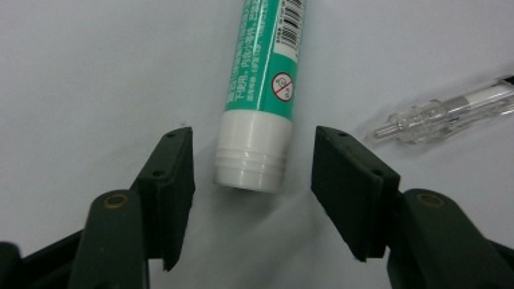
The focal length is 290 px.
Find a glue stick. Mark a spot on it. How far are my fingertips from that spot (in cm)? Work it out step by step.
Where the fingertips would meet: at (254, 147), depth ≈ 11.4 cm
Glue stick: at (254, 134), depth ≈ 9.6 cm
Ahead = object depth - fingertip depth = 9.6 - 11.4 = -1.8 cm
Right of the fingertips ≈ -0.1 cm
Down from the fingertips ≈ -0.6 cm
Distance = √(ahead² + right² + down²) = √((-1.8)² + (-0.1)² + (-0.6)²) = 1.9 cm
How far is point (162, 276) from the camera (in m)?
0.109
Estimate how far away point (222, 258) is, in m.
0.110
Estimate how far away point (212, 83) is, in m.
0.126
